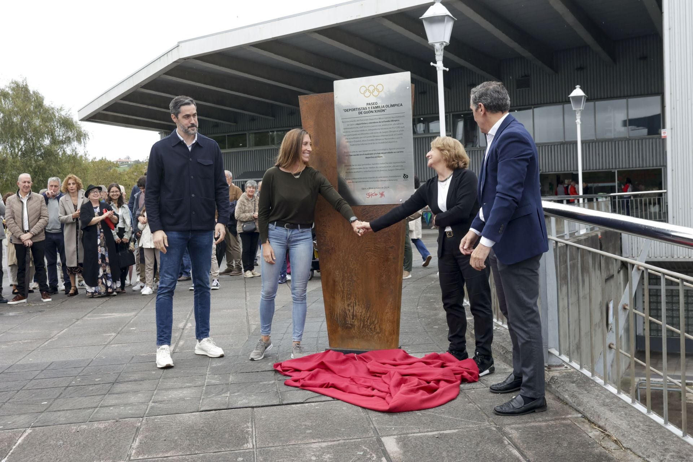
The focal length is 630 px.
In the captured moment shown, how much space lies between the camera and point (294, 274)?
200 inches

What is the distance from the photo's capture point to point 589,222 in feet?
11.1

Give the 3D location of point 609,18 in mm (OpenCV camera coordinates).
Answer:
(9247, -7482, 22219)

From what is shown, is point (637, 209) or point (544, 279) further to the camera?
point (637, 209)

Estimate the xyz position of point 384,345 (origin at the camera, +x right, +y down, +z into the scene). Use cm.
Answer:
(31, 94, 518)

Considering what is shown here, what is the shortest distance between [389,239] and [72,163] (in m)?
45.9

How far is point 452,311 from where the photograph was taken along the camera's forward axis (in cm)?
472

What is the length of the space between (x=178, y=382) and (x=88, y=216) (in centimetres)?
548

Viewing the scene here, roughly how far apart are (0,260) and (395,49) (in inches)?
747

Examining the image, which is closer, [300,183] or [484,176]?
[484,176]

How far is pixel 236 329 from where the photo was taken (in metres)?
6.50

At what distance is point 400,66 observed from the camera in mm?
25625

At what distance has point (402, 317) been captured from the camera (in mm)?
6758

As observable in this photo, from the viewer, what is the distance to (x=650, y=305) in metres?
3.18

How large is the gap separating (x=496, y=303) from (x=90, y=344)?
12.5 feet

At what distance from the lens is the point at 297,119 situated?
32.8m

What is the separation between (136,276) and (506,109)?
8767 mm

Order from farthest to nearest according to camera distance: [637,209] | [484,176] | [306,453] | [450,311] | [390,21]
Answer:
[390,21] > [637,209] > [450,311] > [484,176] > [306,453]

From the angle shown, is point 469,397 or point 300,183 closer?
point 469,397

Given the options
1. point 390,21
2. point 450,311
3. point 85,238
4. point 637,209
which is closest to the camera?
point 450,311

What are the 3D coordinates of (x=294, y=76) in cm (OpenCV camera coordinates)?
(-227, -674, 2752)

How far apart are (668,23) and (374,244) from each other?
1132 cm

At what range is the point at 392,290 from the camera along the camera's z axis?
5.13 m
